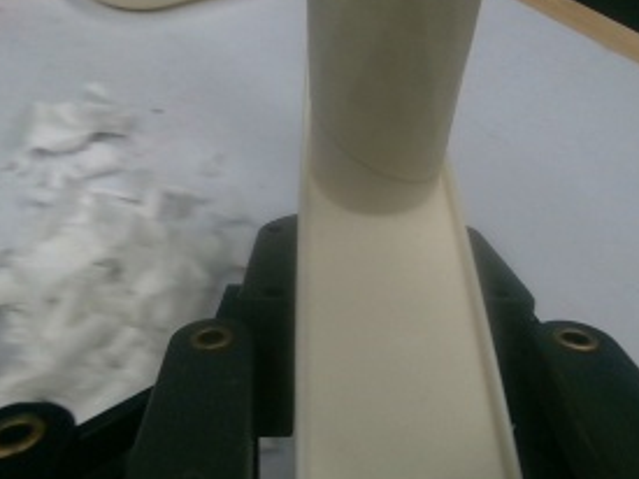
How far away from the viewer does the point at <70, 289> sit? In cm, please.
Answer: ~16.5 centimeters
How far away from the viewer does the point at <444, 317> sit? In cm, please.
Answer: ~7.9 centimeters
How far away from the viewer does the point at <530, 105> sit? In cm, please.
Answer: ~27.5 centimeters
